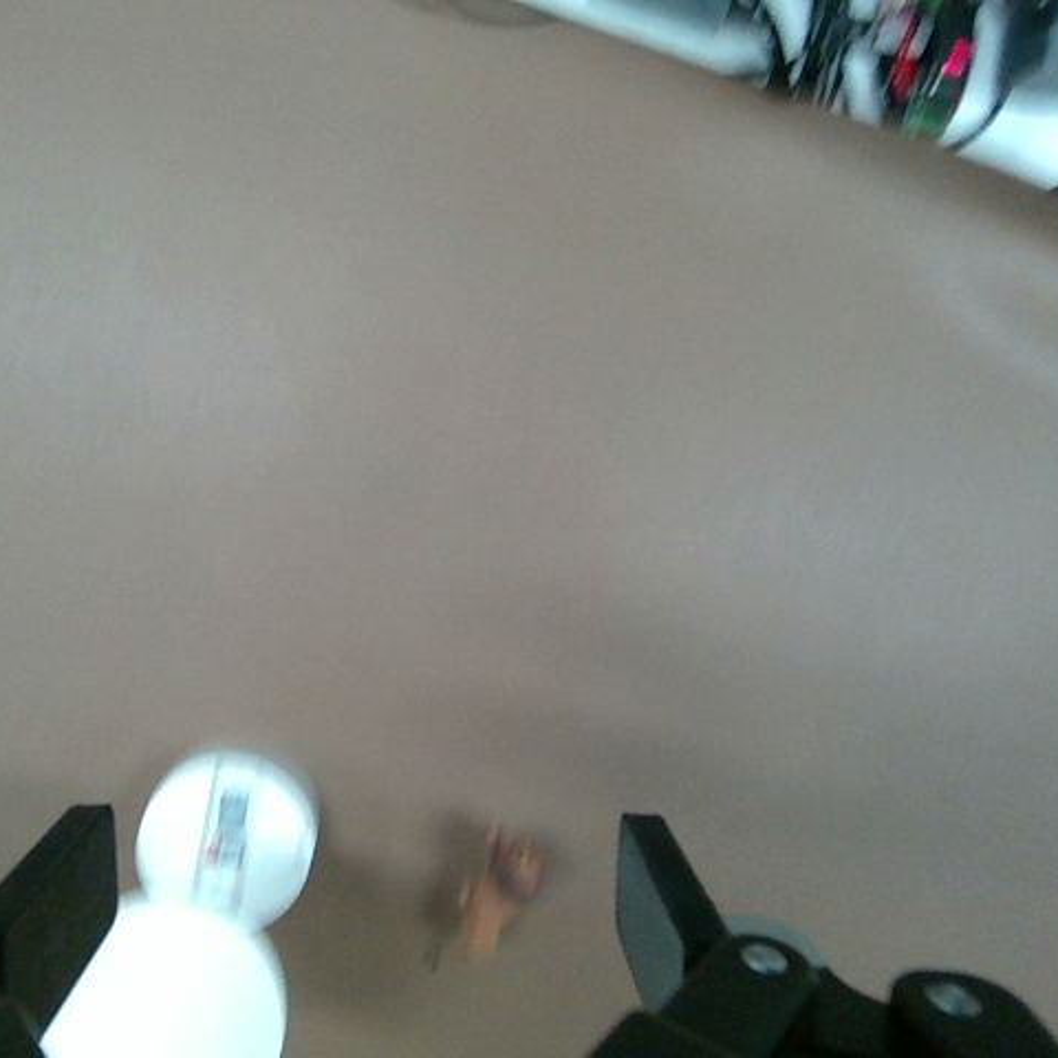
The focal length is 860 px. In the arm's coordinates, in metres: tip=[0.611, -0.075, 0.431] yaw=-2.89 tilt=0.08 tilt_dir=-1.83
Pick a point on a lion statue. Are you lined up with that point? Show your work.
Lion statue: at (486, 900)
Where the gripper would land: (383, 617)
Error right in the picture ~ 0.065 m
Error up in the picture ~ -0.188 m
Picture right, in the arm's axes = (cos(yaw), sin(yaw)) = (cos(-2.89), sin(-2.89)) = (-0.969, -0.249)
Picture up, in the arm's axes = (-sin(yaw), cos(yaw)) = (0.249, -0.969)
Move = error right * picture right + error up * picture up = 0.065 * (-0.969, -0.249) + (-0.188) * (0.249, -0.969) = (-0.110, 0.166) m
Goal = tip + move = (0.611, -0.075) + (-0.110, 0.166) = (0.501, 0.091) m
Distance to move = sqrt((-0.110)**2 + 0.166**2) = 0.199 m
Lined up (within 0.02 m)? 0.199 >= 0.02, so no
